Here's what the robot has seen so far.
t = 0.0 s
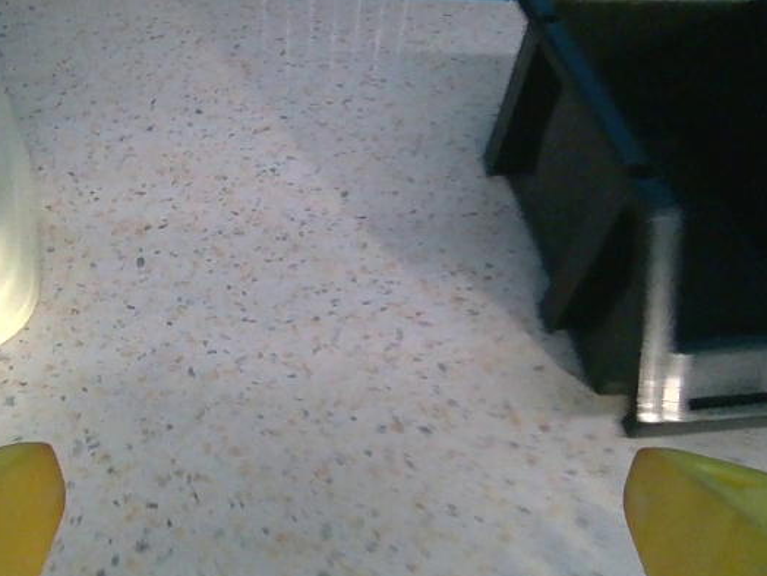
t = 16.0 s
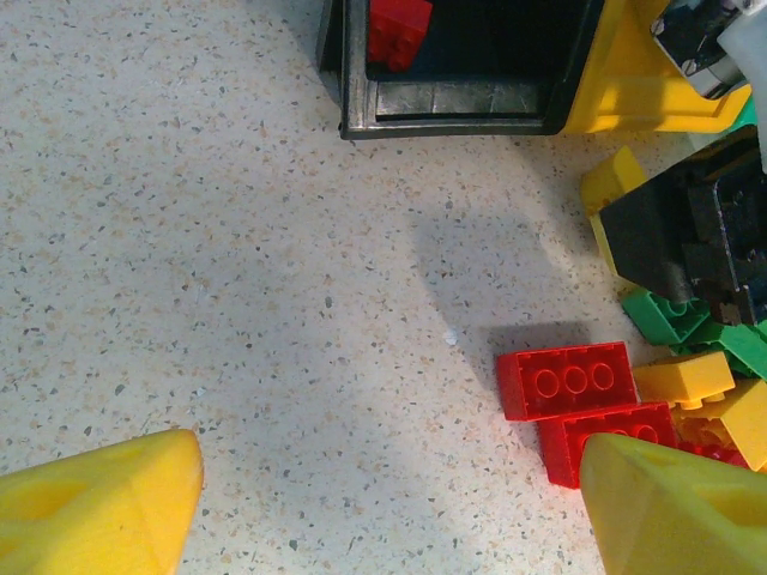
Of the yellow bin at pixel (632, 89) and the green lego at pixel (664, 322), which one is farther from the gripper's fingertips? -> The yellow bin.
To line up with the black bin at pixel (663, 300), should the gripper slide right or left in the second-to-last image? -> Right.
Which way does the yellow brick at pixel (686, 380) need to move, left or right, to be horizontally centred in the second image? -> Left.
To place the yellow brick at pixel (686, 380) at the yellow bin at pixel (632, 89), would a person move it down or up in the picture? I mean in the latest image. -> Up.
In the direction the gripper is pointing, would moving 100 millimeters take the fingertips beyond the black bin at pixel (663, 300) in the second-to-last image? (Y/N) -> Y.
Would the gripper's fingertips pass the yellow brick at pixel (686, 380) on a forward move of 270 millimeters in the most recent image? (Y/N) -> Y.
